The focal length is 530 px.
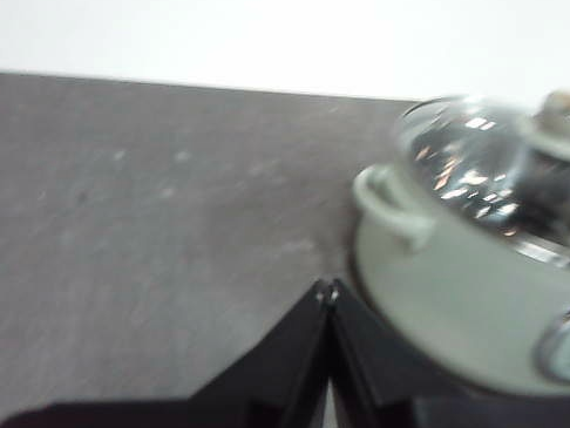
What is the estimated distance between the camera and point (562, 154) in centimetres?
35.9

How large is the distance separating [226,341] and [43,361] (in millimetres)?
119

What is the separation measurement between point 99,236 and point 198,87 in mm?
347

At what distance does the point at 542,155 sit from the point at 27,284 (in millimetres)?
393

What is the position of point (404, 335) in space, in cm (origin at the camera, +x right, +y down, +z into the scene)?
(9.1, 9.4, 40.8)

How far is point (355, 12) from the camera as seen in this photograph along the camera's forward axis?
74.9cm

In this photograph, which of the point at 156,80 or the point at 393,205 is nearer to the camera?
the point at 393,205

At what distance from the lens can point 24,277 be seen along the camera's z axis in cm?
42.4

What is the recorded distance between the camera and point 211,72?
765 mm

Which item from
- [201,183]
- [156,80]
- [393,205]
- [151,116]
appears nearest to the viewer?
[393,205]

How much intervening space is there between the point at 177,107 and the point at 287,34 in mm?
192

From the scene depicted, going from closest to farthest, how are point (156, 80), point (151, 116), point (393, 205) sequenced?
point (393, 205) < point (151, 116) < point (156, 80)

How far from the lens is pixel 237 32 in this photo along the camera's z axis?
73.6 centimetres

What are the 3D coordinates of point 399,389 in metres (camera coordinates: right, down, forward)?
(0.017, 0.026, 0.080)

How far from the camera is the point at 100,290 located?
1.390ft

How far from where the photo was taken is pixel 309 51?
0.77m

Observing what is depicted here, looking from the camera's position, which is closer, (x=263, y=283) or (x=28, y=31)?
(x=263, y=283)

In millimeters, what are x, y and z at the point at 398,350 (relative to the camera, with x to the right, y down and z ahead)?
(20, 24, 94)

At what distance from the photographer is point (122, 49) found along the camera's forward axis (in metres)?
0.72

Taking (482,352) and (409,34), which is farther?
(409,34)

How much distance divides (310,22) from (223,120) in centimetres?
19.9

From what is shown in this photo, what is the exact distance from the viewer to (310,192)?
1.899ft

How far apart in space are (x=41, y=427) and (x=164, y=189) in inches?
19.67
